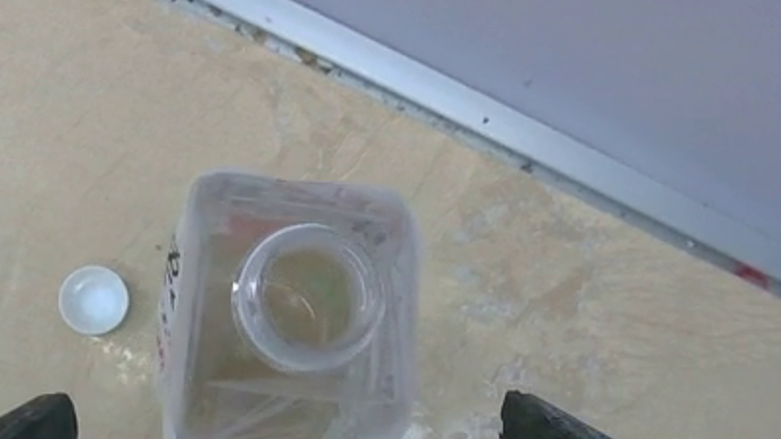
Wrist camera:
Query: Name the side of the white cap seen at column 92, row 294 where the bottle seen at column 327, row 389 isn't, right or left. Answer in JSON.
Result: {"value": "left"}
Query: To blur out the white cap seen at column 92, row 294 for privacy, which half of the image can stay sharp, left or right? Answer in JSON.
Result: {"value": "right"}
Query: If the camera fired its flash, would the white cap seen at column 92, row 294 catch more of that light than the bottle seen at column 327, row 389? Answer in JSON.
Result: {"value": "no"}
